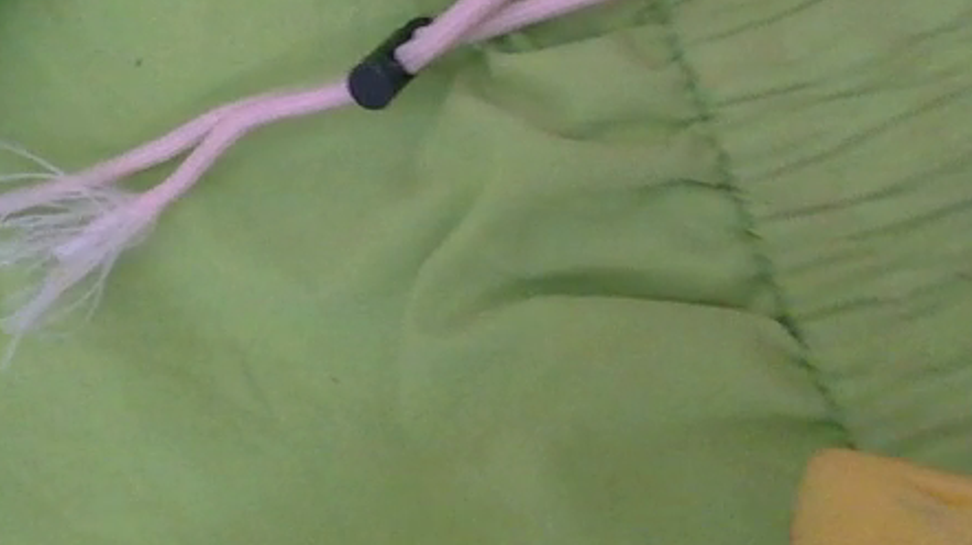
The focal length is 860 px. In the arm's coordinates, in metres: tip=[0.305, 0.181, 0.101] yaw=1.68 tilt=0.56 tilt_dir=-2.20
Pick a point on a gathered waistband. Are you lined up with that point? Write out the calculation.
Gathered waistband: pixel (834, 91)
Where the gripper would land: (541, 313)
Error right in the picture: about 0.050 m
Error up in the picture: about 0.044 m
Picture right, in the arm's axes = (cos(yaw), sin(yaw)) = (cos(1.68), sin(1.68)) = (-0.109, 0.994)
Picture up, in the arm's axes = (-sin(yaw), cos(yaw)) = (-0.994, -0.109)
Move = error right * picture right + error up * picture up = 0.050 * (-0.109, 0.994) + 0.044 * (-0.994, -0.109) = (-0.049, 0.045) m
New position = tip + move = (0.305, 0.181) + (-0.049, 0.045) = (0.256, 0.226) m
Distance to move = sqrt((-0.049)^2 + 0.045^2) = 0.067 m
Lined up (within 0.02 m)? 0.067 >= 0.02, so no
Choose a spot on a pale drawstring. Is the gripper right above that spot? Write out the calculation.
Pale drawstring: pixel (383, 78)
Where the gripper would land: (541, 313)
Error right in the picture: about -0.025 m
Error up in the picture: about 0.046 m
Picture right, in the arm's axes = (cos(yaw), sin(yaw)) = (cos(1.68), sin(1.68)) = (-0.109, 0.994)
Picture up, in the arm's axes = (-sin(yaw), cos(yaw)) = (-0.994, -0.109)
Move = error right * picture right + error up * picture up = -0.025 * (-0.109, 0.994) + 0.046 * (-0.994, -0.109) = (-0.043, -0.030) m
New position = tip + move = (0.305, 0.181) + (-0.043, -0.030) = (0.262, 0.151) m
Distance to move = sqrt((-0.043)^2 + (-0.030)^2) = 0.052 m
Lined up (within 0.02 m)? 0.052 >= 0.02, so no
